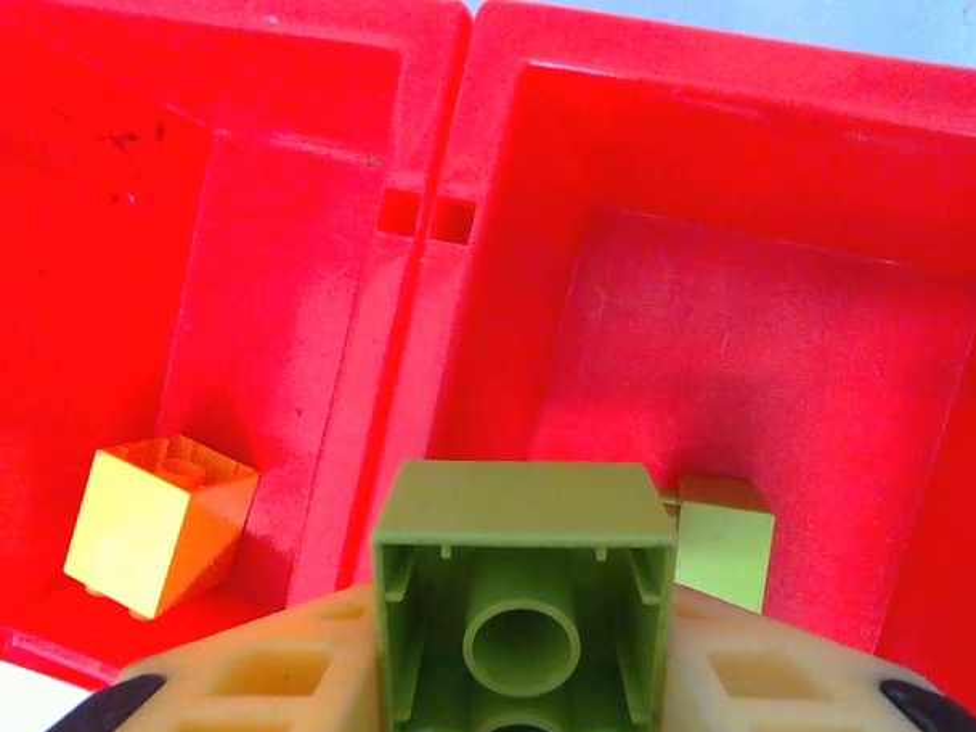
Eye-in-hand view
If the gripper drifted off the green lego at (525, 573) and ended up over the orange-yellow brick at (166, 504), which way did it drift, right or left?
Left.

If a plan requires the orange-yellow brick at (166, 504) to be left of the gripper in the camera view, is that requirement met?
Yes.

